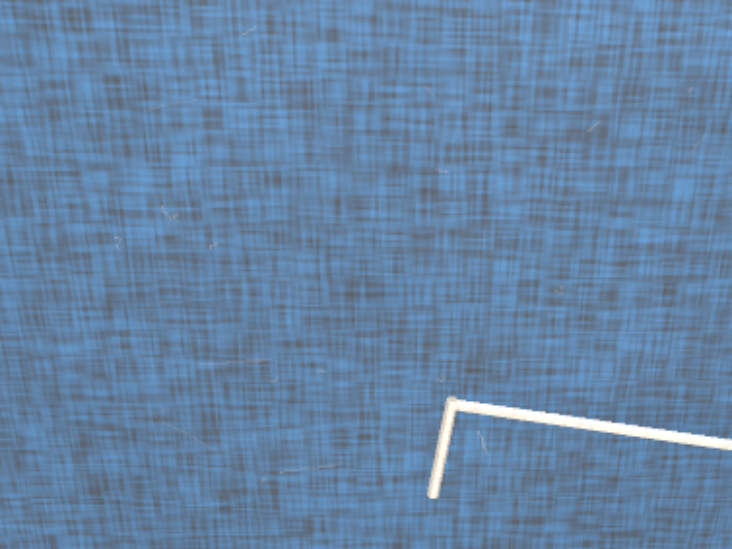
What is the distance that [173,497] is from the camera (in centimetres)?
20.7

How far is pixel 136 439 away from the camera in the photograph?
0.665 ft

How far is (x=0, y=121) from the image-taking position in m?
0.180

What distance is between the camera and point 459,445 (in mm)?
198

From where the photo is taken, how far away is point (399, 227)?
0.596ft

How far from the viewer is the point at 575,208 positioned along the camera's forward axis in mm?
178

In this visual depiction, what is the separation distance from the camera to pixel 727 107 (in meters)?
0.169

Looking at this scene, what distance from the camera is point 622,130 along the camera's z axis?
6.76 inches

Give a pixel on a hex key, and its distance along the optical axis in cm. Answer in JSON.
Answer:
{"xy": [562, 421], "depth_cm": 19.1}
